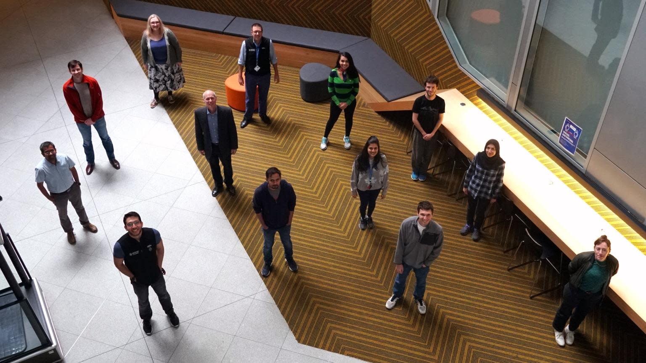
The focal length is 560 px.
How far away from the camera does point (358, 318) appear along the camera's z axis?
19.1 feet

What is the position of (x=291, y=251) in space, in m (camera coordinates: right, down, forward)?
(-0.35, 0.77, 6.10)

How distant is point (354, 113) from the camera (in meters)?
8.62

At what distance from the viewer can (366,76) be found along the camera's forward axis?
8.52 meters

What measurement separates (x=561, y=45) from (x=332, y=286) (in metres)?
3.53

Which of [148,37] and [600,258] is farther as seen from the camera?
[148,37]

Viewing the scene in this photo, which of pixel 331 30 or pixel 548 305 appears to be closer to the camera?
pixel 548 305

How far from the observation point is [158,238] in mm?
4922

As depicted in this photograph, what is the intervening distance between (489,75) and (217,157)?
359 centimetres

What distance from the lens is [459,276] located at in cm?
625

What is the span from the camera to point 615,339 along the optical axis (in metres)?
5.61

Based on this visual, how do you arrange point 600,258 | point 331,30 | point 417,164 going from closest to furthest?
point 600,258 → point 417,164 → point 331,30

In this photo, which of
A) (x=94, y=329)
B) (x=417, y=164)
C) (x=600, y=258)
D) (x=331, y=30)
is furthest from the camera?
(x=331, y=30)

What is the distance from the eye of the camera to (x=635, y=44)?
4.87 m

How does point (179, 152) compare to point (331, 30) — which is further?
point (331, 30)

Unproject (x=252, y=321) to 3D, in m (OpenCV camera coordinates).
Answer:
(-0.72, 1.45, 5.78)

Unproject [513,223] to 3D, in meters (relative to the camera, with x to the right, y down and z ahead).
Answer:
(2.34, 0.51, 6.87)

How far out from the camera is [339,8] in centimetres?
936

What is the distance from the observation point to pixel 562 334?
560cm

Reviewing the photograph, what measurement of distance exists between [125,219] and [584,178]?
4.57 metres

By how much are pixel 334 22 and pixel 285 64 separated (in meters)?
1.10

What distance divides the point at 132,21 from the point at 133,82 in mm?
1553

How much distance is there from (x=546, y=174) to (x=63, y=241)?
5655 millimetres
